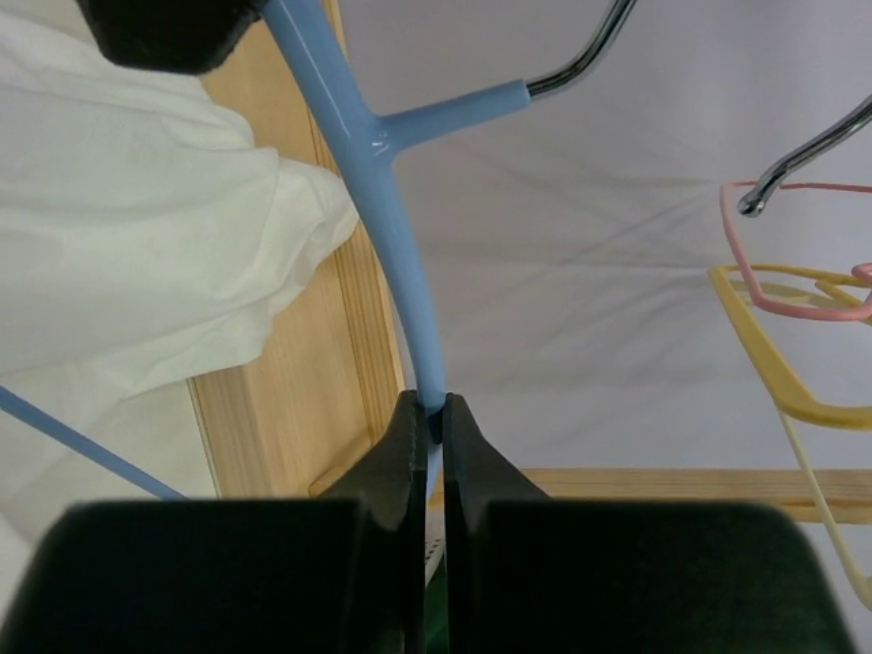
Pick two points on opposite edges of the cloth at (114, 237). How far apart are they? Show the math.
Physical size ≈ 20.1 cm
Edge pixels: (18, 394), (205, 90)
Apparent size = √((205 − 18)² + (394 − 90)²) = 357 px
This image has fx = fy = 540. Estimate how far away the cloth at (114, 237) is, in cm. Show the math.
Depth = focal length × physical size ÷ apparent size = 540 × 20.1 ÷ 357 = 30.4 cm
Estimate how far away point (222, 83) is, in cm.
42.0
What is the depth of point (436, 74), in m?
0.59
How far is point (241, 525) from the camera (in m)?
0.03
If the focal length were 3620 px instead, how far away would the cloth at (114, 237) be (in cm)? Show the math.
Depth = focal length × physical size ÷ apparent size = 3620 × 20.1 ÷ 357 = 203.8 cm
